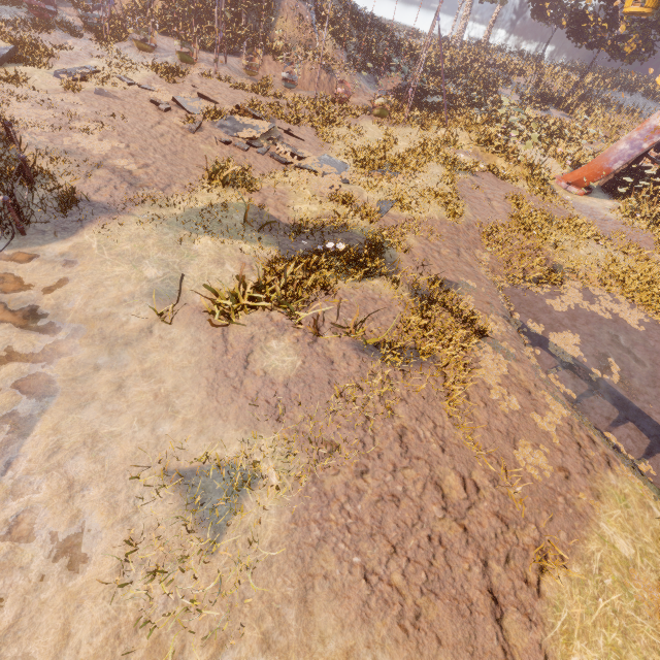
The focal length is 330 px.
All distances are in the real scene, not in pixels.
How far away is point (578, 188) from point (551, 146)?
672cm

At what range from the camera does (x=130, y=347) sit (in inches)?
256

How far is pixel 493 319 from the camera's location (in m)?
9.66

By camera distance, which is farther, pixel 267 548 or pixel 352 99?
pixel 352 99

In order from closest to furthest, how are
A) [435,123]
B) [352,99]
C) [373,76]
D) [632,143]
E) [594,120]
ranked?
[632,143]
[435,123]
[352,99]
[373,76]
[594,120]

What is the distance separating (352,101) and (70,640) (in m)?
28.8

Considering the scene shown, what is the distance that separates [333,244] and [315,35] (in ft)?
81.4

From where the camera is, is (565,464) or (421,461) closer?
(421,461)

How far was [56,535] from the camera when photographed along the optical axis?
4.46m

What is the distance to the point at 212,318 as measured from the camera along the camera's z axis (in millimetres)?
7359

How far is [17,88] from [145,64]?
29.5ft

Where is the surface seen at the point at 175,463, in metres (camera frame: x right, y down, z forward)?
(-2.49, 2.16, 5.34)

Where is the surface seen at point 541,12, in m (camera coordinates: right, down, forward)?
(25.53, -38.20, 39.75)

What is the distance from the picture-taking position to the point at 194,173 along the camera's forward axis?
11.5 m

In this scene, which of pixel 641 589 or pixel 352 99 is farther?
pixel 352 99

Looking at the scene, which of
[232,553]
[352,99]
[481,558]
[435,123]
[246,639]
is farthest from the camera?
[352,99]

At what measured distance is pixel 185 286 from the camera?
7789 millimetres

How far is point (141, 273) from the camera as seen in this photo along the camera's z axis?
7746mm

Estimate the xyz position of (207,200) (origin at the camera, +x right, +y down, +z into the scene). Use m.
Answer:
(-3.86, -4.08, 10.41)

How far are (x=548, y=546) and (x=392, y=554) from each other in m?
2.90

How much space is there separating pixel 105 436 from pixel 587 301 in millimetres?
15584

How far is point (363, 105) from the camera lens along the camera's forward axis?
21.5 metres

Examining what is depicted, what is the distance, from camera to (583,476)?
22.7 feet
